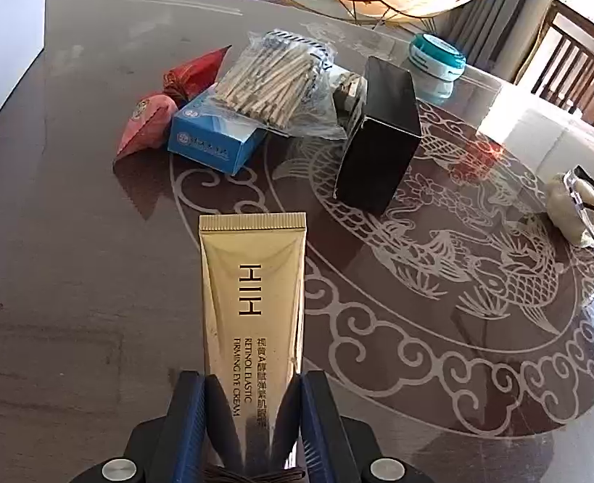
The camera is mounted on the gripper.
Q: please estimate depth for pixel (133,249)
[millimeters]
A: It's roughly 186 millimeters from the lens.
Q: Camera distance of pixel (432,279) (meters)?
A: It's roughly 0.238 meters from the lens.
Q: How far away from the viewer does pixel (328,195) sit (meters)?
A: 0.257 meters from the camera.
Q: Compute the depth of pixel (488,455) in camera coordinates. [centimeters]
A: Looks like 17.4 centimeters.
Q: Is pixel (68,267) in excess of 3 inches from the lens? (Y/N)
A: Y.
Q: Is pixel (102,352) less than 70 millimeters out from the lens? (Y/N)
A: N.
